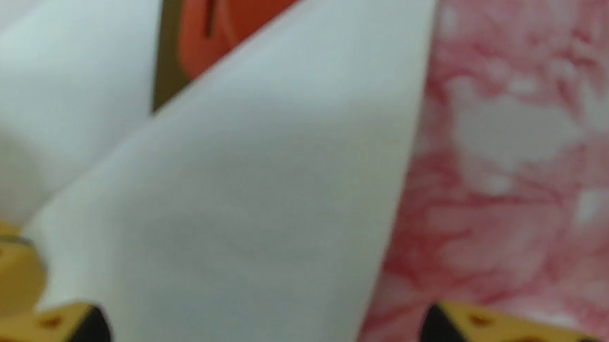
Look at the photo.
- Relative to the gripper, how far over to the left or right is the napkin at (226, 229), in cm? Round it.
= 1 to the left
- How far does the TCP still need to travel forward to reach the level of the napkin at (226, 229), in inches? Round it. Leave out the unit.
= 1
